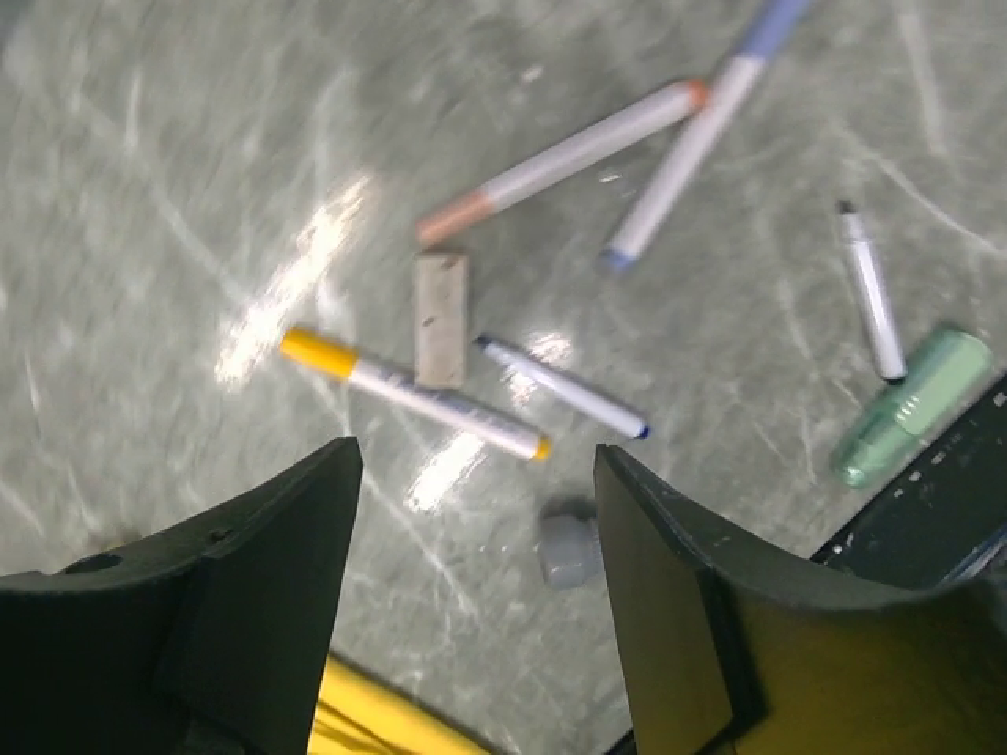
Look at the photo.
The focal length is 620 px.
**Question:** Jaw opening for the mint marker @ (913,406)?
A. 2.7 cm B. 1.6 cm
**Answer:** A. 2.7 cm

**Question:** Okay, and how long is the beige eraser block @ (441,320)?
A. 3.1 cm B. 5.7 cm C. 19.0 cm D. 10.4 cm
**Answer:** B. 5.7 cm

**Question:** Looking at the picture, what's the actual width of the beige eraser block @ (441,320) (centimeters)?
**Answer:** 2.2 cm.

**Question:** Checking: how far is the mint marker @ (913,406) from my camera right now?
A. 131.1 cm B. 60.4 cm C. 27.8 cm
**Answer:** C. 27.8 cm

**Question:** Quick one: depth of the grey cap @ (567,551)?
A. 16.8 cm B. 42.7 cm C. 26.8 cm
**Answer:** C. 26.8 cm

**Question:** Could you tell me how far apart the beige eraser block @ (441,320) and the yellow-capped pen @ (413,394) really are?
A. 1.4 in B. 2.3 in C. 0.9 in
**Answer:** A. 1.4 in

